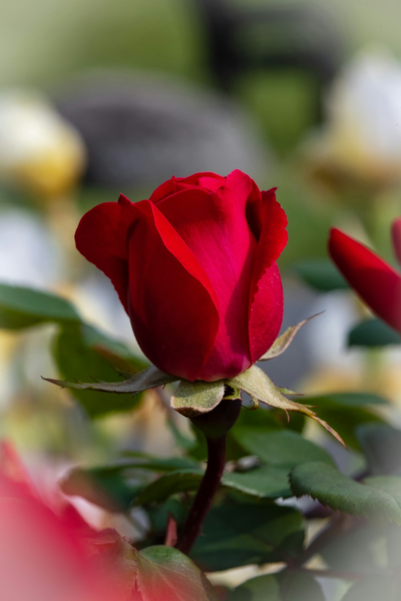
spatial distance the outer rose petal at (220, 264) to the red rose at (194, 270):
10 millimetres
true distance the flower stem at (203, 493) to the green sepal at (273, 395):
32 millimetres
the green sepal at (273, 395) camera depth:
284 millimetres
